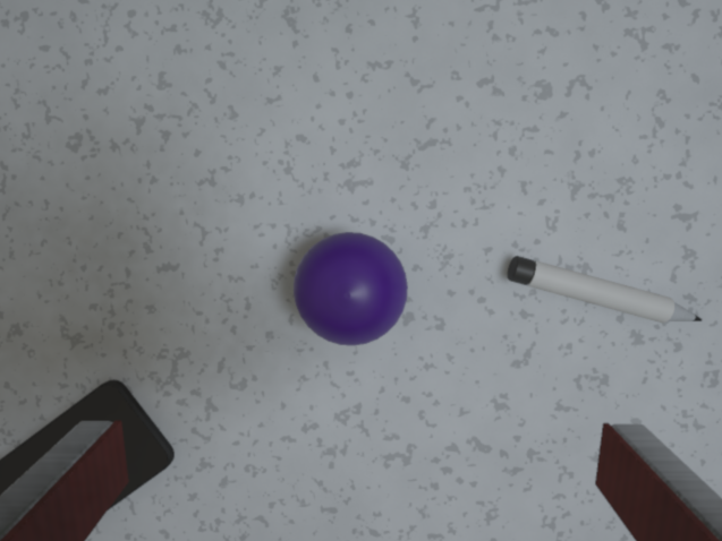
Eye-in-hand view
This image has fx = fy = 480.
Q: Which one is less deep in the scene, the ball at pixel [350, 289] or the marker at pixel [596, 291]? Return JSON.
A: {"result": "ball"}
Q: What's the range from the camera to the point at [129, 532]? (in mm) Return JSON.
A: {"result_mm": 330}
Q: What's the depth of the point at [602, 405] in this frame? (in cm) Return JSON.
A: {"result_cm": 31.4}
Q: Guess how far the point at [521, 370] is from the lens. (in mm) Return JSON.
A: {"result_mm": 314}
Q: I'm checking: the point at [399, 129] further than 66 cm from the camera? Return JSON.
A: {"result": false}
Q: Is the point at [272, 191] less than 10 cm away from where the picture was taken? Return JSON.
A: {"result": false}
